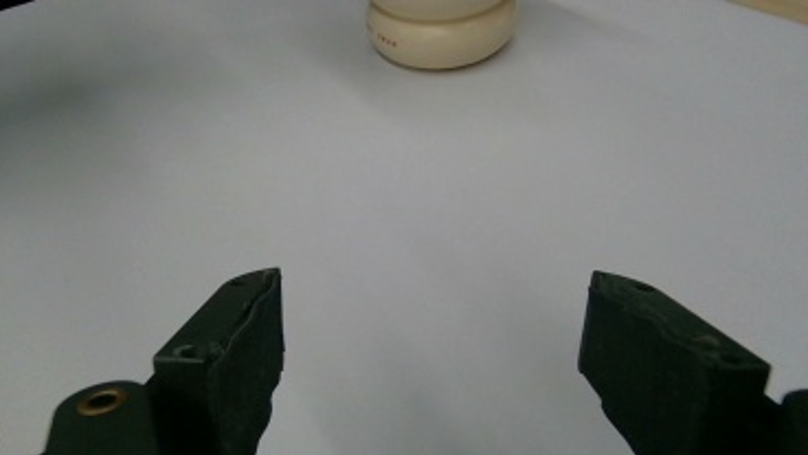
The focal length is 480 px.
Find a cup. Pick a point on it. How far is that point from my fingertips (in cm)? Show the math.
Where the fingertips would meet: at (423, 291), depth: about 11.2 cm
Cup: at (444, 27), depth: about 29.0 cm
Forward = object depth - fingertip depth = 29.0 - 11.2 = 17.8 cm
Right of the fingertips: about 2.7 cm
Down from the fingertips: about -15.0 cm
Total distance = sqrt(forward^2 + right^2 + down^2) = sqrt(17.8^2 + 2.7^2 + (-15.0)^2) = 23.4 cm
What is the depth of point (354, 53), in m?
0.341
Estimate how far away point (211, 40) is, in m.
0.375
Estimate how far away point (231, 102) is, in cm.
32.0
